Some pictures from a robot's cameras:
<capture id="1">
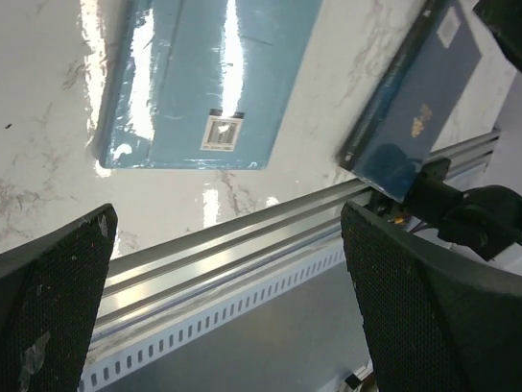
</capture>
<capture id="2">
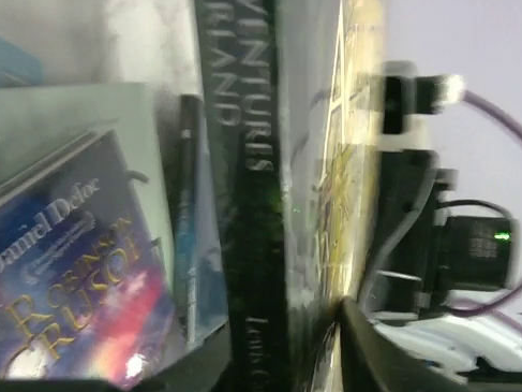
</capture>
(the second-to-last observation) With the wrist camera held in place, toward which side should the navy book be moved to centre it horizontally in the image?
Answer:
left
